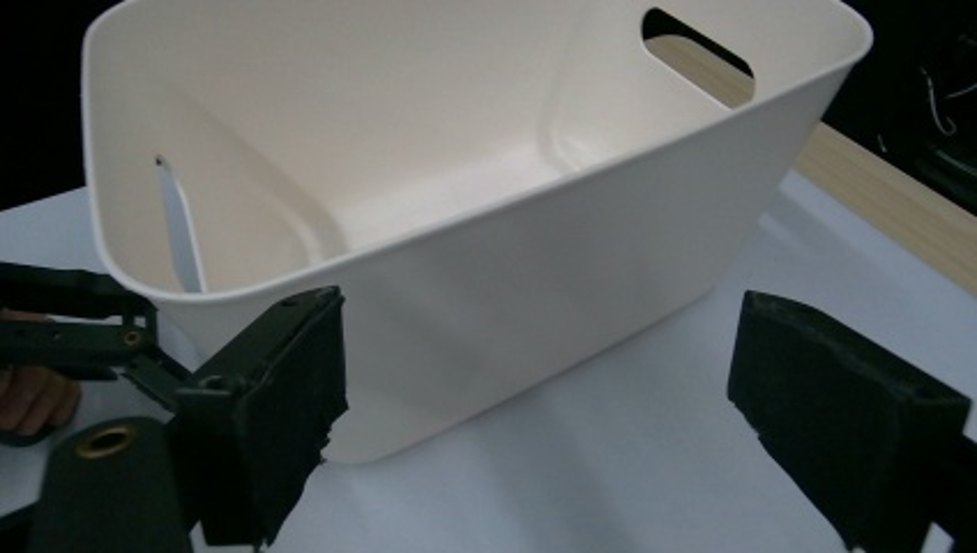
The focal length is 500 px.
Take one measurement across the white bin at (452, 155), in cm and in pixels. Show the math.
Physical span ~ 24.2 cm
Opposite edges: (95, 230), (750, 230)
Apparent span = 750 - 95 = 655 px
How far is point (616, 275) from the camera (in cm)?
19.3
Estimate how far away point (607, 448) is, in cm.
23.5
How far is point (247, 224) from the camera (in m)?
0.266
